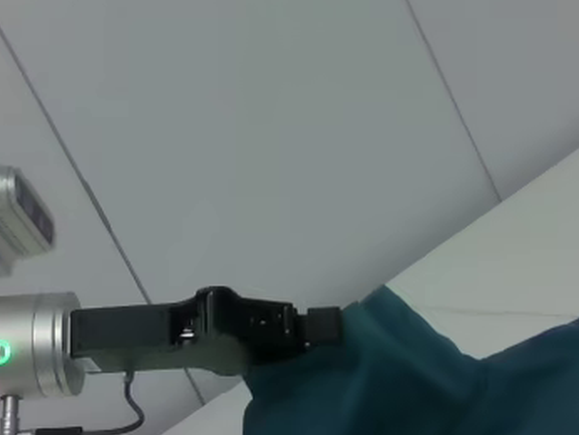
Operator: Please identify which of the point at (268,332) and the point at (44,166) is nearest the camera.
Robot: point at (268,332)
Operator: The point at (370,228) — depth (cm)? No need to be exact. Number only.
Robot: 104
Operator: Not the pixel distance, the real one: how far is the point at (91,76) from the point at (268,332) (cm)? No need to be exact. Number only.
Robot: 45
